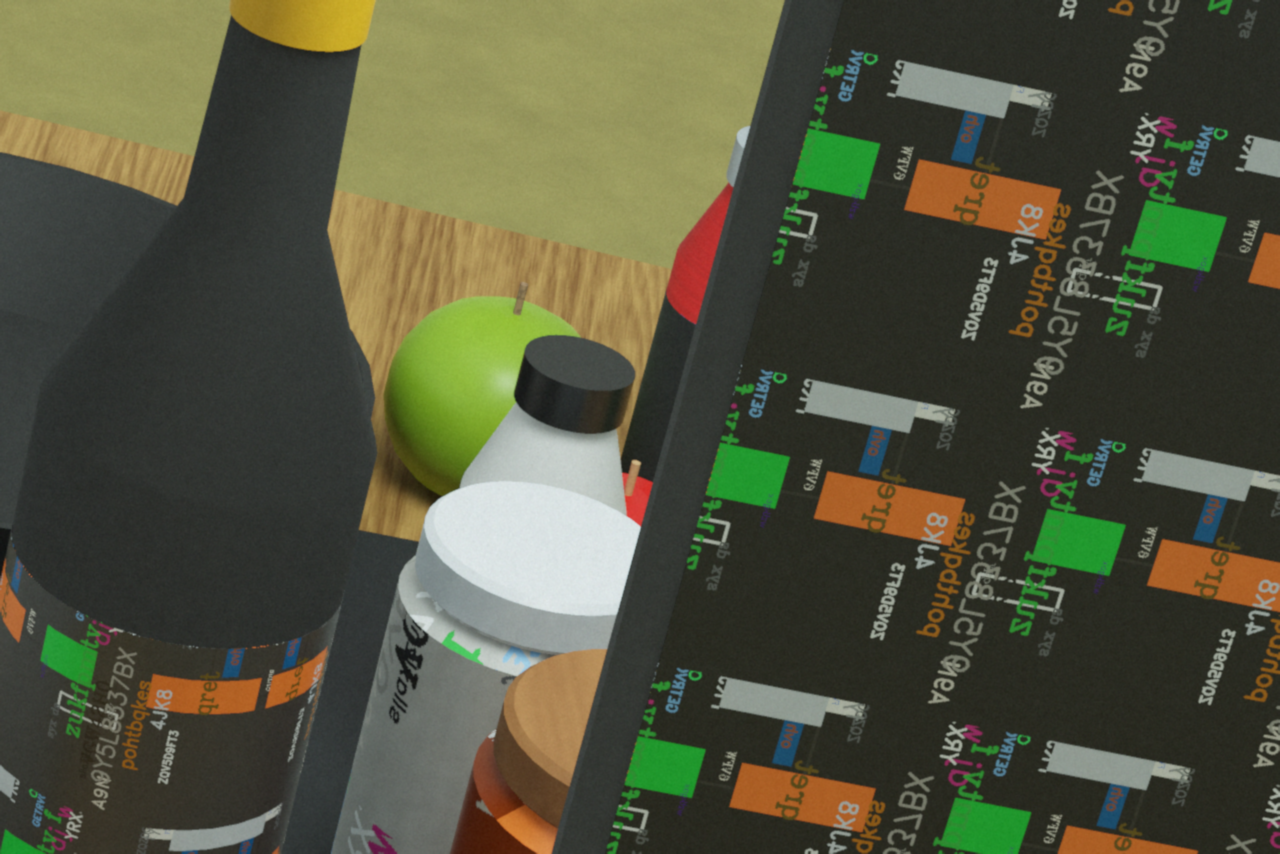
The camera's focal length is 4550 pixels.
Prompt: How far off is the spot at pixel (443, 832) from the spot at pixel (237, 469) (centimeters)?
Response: 18.2 cm

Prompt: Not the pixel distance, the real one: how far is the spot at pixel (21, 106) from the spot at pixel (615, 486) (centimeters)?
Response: 215.8 cm

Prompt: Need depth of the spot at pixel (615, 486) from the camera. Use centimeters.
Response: 120.2 cm

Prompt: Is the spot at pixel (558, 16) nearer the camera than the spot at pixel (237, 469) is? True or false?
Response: False

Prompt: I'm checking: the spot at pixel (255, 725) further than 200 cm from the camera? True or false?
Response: False

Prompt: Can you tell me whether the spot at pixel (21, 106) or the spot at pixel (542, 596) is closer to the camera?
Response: The spot at pixel (542, 596)

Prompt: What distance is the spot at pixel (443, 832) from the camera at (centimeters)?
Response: 113.0 cm

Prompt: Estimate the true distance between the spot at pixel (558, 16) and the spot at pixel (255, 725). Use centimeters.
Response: 271.7 cm

